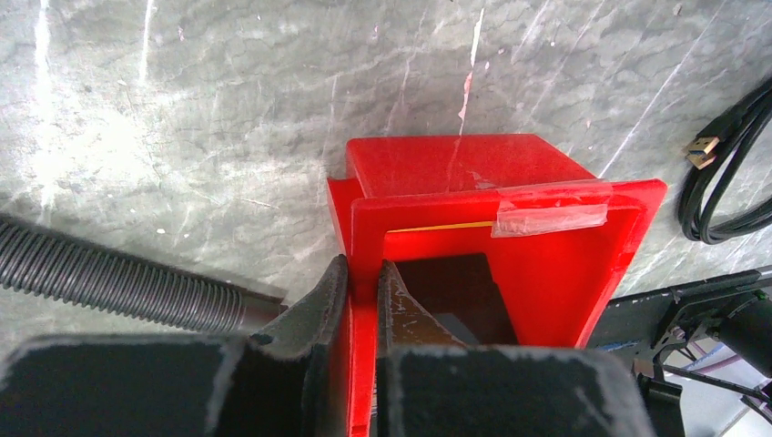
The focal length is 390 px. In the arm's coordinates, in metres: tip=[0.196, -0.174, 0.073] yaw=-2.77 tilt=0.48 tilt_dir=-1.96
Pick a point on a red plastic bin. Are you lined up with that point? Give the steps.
Red plastic bin: pixel (449, 195)
Spot straight below the gripper: (341, 214)
Offset right in the image ≈ 0.024 m
Offset up in the image ≈ 0.034 m
Image right, in the arm's axes = (cos(yaw), sin(yaw)) = (cos(-2.77), sin(-2.77)) = (-0.932, -0.363)
Image up, in the arm's axes = (-sin(yaw), cos(yaw)) = (0.363, -0.932)
Move = offset right · image right + offset up · image up = 0.024 · (-0.932, -0.363) + 0.034 · (0.363, -0.932) = (-0.010, -0.040) m
Goal = tip + move = (0.196, -0.174) + (-0.010, -0.040) = (0.186, -0.214) m
Length of the move = √((-0.010)² + (-0.040)²) = 0.041 m
Lined up (within 0.02 m)? 0.041 ≥ 0.02, so no
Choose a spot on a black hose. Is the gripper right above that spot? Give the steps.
Black hose: pixel (55, 266)
Spot straight below the gripper: (341, 214)
Offset right in the image ≈ -0.121 m
Offset up in the image ≈ -0.009 m
Image right, in the arm's axes = (cos(yaw), sin(yaw)) = (cos(-2.77), sin(-2.77)) = (-0.932, -0.363)
Image up, in the arm's axes = (-sin(yaw), cos(yaw)) = (0.363, -0.932)
Move = offset right · image right + offset up · image up = -0.121 · (-0.932, -0.363) + (-0.009) · (0.363, -0.932) = (0.110, 0.052) m
Goal = tip + move = (0.196, -0.174) + (0.110, 0.052) = (0.306, -0.122) m
Length of the move = √(0.110² + 0.052²) = 0.122 m
Lined up (within 0.02 m)? 0.122 ≥ 0.02, so no
